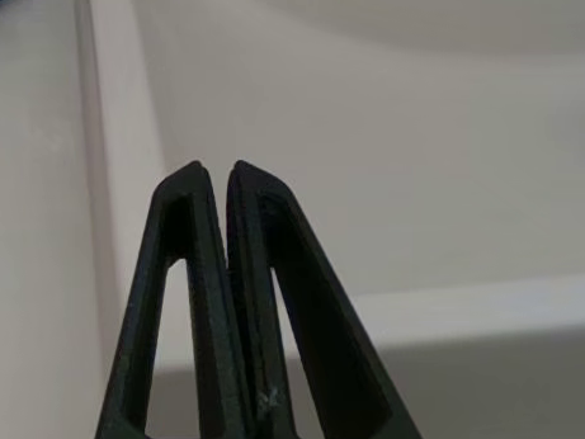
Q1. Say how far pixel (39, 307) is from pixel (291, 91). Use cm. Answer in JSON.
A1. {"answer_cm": 23.1}

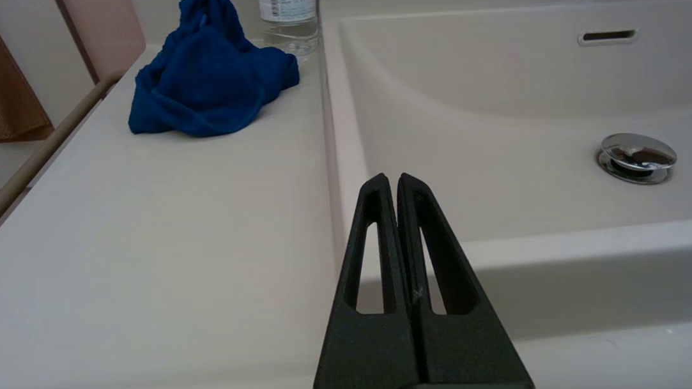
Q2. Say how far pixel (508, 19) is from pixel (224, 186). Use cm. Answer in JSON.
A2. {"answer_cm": 33.8}

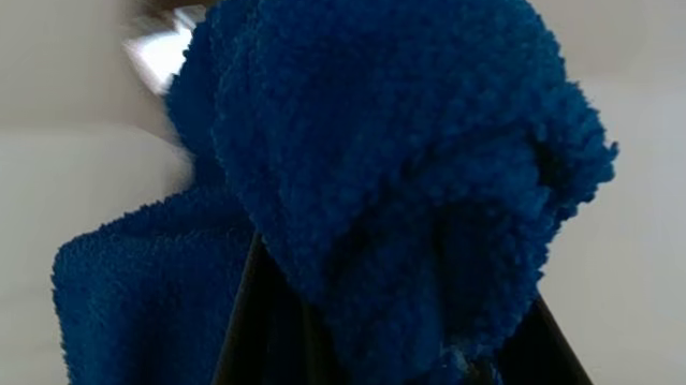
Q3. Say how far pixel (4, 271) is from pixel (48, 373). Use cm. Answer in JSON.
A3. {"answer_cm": 3.8}

